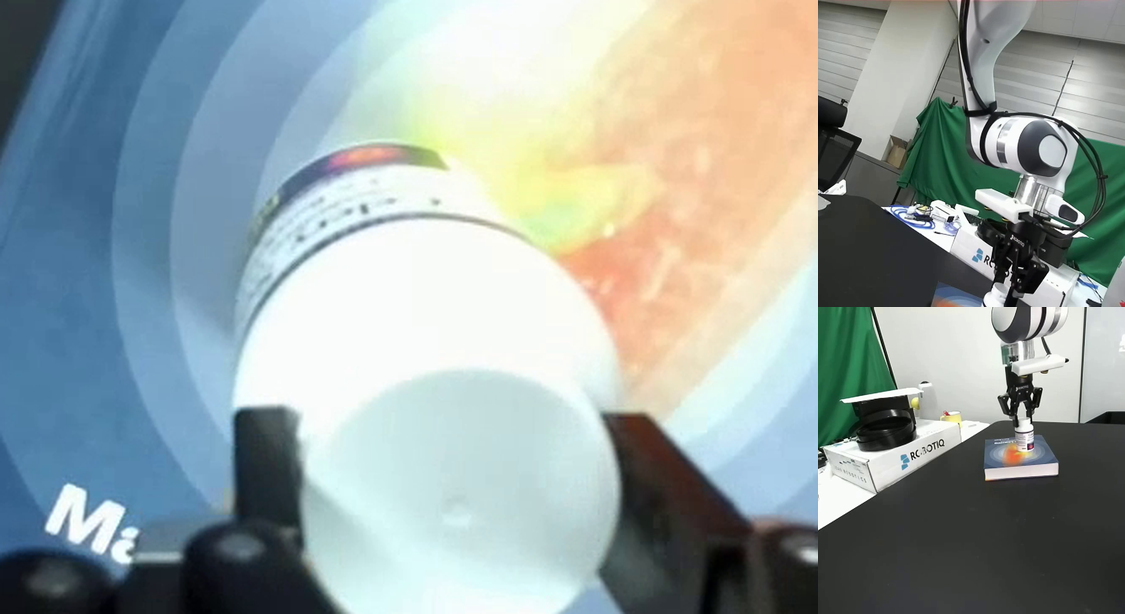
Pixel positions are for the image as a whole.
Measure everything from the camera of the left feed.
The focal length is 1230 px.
- Compute the depth of the white bottle at pixel (424, 299) in camera coordinates.
- Approx. 163 mm
- From where the camera sits, does the book at pixel (22, 407) lie nearer than point (351, 288)? Return a boolean.
- False
- Straight-line distance, the white bottle at pixel (424, 299) to point (415, 128)?
- Approx. 82 mm
- Find the distance between point (415, 128) and the camera.
- Approx. 238 mm
- Estimate how far from the lens point (156, 338) is.
- Approx. 245 mm
- quick q: point (197, 549) farther from cam than point (575, 401)? Return a boolean.
- False
- How far does the camera sit from point (139, 288)?
- Approx. 241 mm
- Camera-to-point (598, 233) range?
- Approx. 248 mm
